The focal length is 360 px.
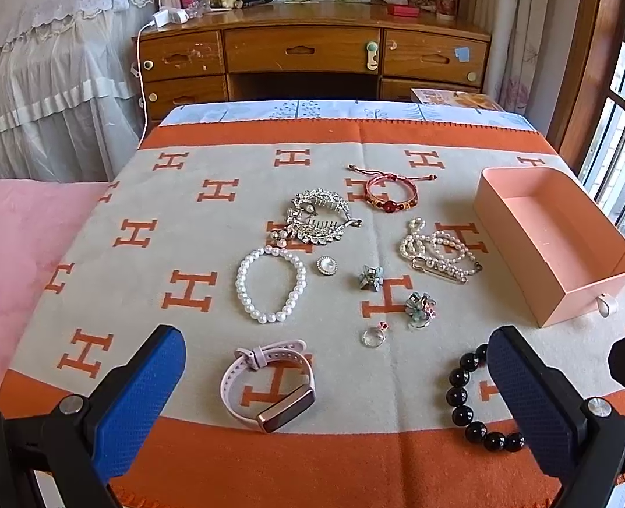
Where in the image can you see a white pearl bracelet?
(271, 284)

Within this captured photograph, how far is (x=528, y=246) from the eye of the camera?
0.893 feet

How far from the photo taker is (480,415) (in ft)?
0.71

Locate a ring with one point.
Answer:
(372,337)

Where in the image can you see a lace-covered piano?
(38, 66)

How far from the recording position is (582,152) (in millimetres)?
772

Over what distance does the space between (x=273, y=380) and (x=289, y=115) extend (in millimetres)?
433

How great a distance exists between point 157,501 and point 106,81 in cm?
129.1

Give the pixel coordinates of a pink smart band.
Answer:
[271, 386]

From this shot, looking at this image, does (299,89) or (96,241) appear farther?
(299,89)

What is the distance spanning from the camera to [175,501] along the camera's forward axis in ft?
0.60

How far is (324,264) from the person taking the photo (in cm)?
32.1

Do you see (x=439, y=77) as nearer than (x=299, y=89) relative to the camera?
Yes

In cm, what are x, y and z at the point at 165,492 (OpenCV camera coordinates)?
(-9.9, 16.0, 18.6)

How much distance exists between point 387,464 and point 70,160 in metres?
1.54

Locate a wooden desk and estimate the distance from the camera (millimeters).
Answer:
[311,54], 968 millimeters

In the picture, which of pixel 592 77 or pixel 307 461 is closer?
pixel 307 461

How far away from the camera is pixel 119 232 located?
363 millimetres

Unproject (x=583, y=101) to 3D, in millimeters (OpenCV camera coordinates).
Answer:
(706, -387, 674)

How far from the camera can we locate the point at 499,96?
960 millimetres

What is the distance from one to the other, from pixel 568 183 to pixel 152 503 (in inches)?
19.82

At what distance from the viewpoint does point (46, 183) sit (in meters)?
0.69
